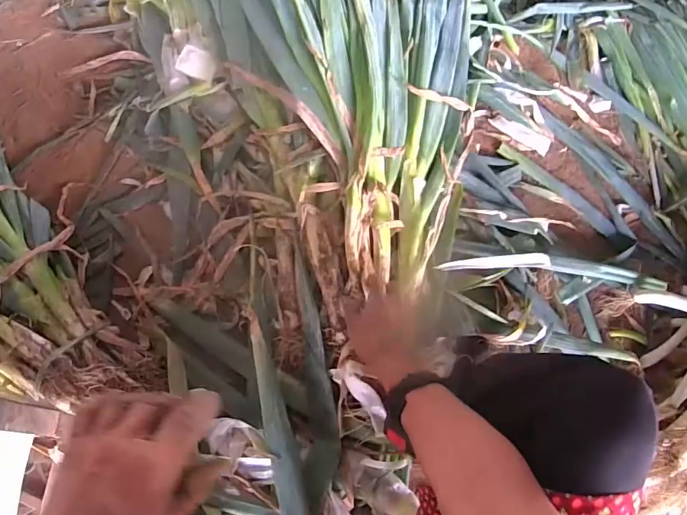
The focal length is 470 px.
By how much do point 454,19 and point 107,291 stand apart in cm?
90.4

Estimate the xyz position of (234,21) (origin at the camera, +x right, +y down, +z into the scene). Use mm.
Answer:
(-192, -457, 808)

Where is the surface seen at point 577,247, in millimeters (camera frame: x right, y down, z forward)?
(468, -9, 843)

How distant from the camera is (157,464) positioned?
0.223m

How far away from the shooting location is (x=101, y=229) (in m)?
0.791

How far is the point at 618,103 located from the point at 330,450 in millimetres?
1008

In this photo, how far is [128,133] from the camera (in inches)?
33.20

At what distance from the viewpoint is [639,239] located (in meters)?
0.905

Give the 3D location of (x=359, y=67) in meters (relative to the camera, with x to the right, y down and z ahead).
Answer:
(0.038, -0.323, 0.766)

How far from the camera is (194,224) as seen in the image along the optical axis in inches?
31.60

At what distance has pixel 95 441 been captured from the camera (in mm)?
228

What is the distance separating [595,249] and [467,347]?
353 millimetres

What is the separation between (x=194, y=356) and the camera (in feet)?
2.444

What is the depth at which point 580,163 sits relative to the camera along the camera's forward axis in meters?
0.920

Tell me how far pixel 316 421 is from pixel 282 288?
0.733 ft

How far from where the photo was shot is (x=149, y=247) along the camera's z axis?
786 mm
